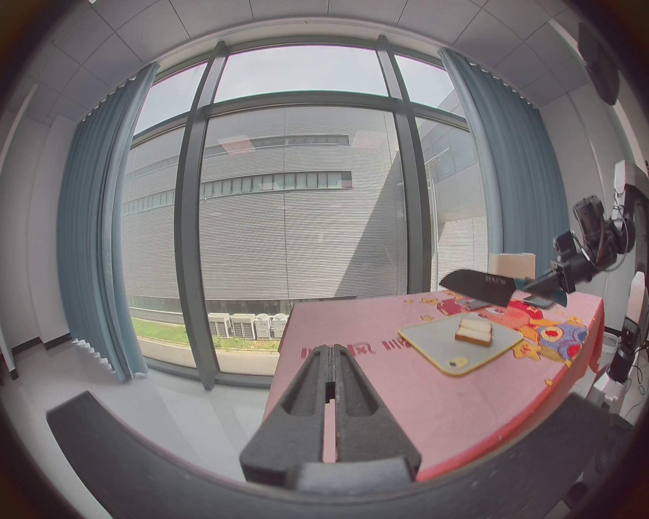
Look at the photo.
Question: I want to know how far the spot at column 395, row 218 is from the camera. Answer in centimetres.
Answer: 109.0 centimetres

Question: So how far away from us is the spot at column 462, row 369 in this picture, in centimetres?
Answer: 21.2 centimetres

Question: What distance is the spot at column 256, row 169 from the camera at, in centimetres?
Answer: 100.4 centimetres

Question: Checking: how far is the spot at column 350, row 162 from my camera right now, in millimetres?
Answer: 1039 millimetres

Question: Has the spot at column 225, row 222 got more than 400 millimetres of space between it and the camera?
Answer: Yep

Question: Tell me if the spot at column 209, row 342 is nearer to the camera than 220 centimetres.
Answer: Yep

